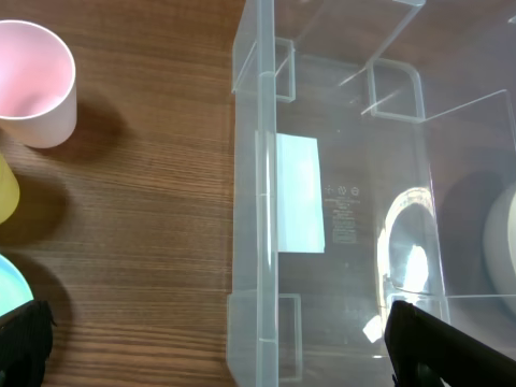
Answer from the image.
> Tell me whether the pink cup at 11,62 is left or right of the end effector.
left
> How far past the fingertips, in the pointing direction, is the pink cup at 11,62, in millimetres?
215
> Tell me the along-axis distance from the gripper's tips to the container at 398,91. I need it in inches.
14.3
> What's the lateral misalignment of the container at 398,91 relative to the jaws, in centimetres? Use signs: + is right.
21.5
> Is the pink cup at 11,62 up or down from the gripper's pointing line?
up
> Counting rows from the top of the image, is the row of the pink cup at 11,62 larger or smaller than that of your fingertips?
smaller
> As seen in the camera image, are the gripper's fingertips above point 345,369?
yes
